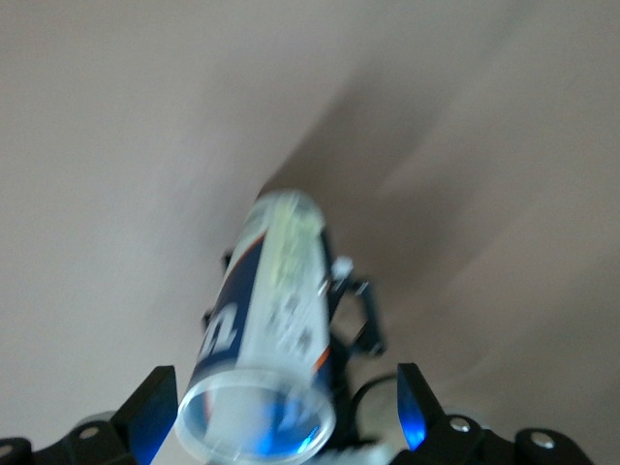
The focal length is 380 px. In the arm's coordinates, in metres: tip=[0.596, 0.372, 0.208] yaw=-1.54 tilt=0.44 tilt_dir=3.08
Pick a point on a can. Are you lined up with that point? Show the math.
Can: at (292, 228)
Where the gripper would land: (306, 178)
Offset right in the image ≈ -0.008 m
Offset up in the image ≈ -0.008 m
Image right, in the arm's axes = (cos(yaw), sin(yaw)) = (cos(-1.54), sin(-1.54)) = (0.031, -1.000)
Image up, in the arm's axes = (-sin(yaw), cos(yaw)) = (1.000, 0.031)
Move = offset right × image right + offset up × image up = -0.008 × (0.031, -1.000) + (-0.008) × (1.000, 0.031) = (-0.008, 0.008) m
New position = tip + move = (0.596, 0.372) + (-0.008, 0.008) = (0.588, 0.380) m
Length of the move = √((-0.008)² + 0.008²) = 0.011 m
Lined up (within 0.02 m)? 0.011 < 0.02, so yes
